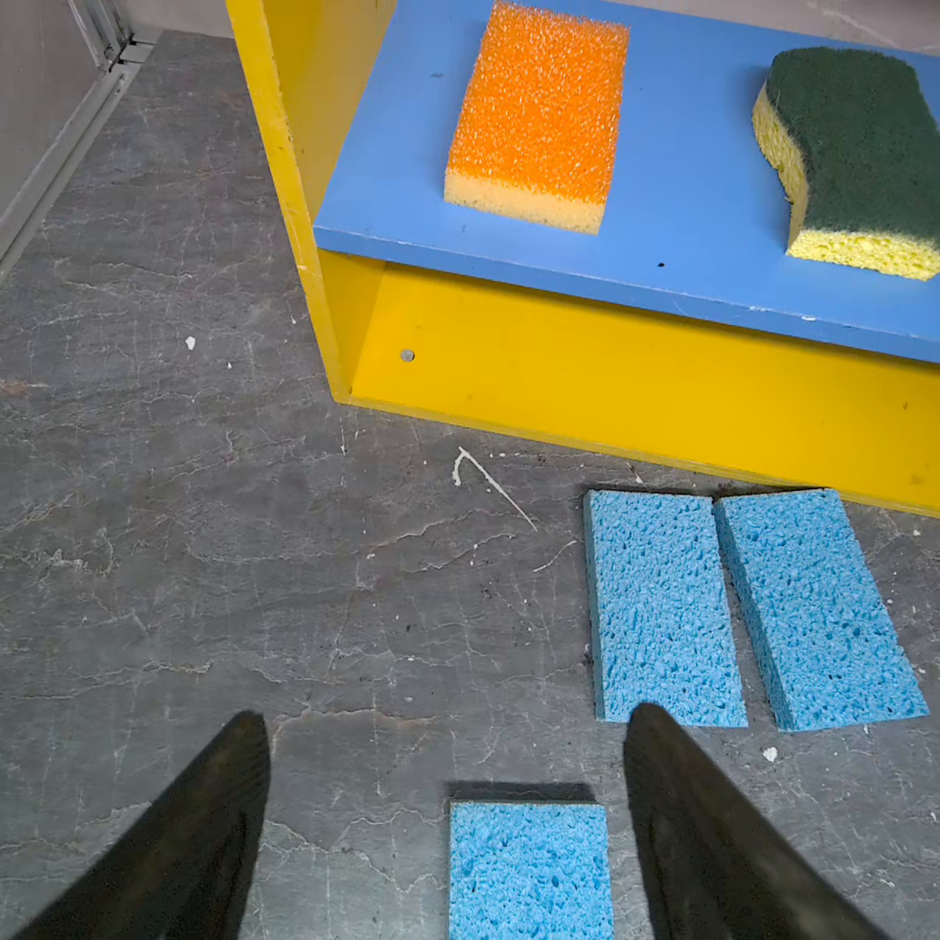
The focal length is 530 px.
Query: To slide the blue sponge at pixel (833,663) away from the centre of the photo, which side of it should I push, right or left?
A: right B: left
Result: B: left
Query: If you subtract the horizontal image position of the blue sponge at pixel (833,663) from that of the light-blue sponge at pixel (661,618), measured from the left edge, is the result positive?
A: no B: yes
Result: A: no
Query: On a centred gripper, which side is a bumper pad against the light-blue sponge at pixel (661,618) least needed, right or left?
A: left B: right
Result: A: left
